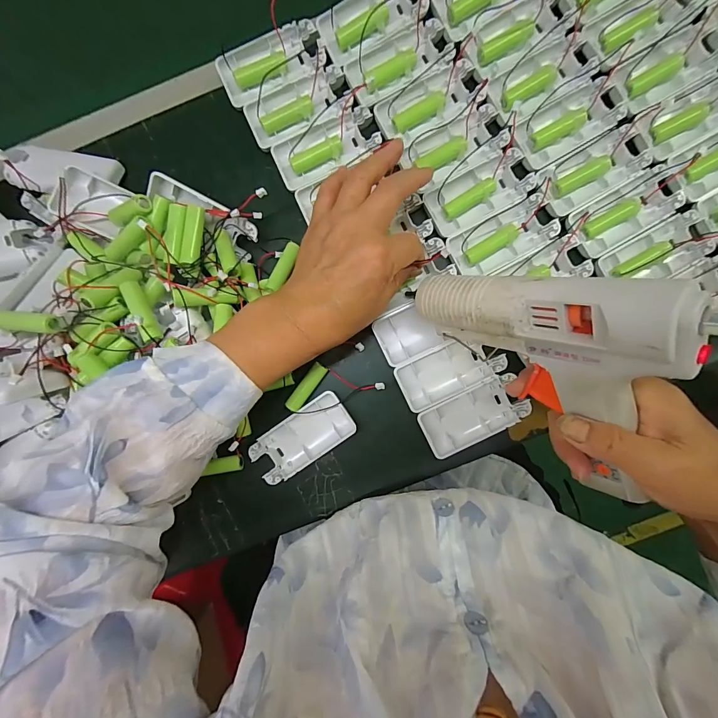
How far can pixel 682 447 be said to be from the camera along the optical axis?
0.659ft

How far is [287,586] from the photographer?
22.4 centimetres

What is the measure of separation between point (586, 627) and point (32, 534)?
0.295 m

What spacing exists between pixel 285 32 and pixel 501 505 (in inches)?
17.02

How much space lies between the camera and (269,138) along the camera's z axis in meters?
0.325

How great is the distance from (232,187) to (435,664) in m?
0.389

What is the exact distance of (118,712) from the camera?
0.152 meters

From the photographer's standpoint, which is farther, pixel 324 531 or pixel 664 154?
pixel 664 154

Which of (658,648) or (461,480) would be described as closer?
(658,648)

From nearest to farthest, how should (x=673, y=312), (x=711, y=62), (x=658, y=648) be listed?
(x=673, y=312)
(x=658, y=648)
(x=711, y=62)

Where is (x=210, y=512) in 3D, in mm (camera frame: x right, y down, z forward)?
(-141, 145, 335)

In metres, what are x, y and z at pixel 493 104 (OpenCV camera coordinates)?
(0.118, -0.224, 0.309)

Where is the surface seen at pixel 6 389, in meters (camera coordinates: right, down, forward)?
(-0.258, 0.022, 0.258)

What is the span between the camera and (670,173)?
301 mm

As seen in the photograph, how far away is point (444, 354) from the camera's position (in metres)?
0.326

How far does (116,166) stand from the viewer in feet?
1.070

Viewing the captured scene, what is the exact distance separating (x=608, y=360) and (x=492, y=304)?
0.234 ft

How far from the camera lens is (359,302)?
24.9 centimetres

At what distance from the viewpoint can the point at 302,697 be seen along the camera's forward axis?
18.2cm

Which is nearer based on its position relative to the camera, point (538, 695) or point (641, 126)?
point (538, 695)

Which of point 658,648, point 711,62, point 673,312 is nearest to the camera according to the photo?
point 673,312

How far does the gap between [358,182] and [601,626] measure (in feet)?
0.971

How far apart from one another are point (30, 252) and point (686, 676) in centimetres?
52.8
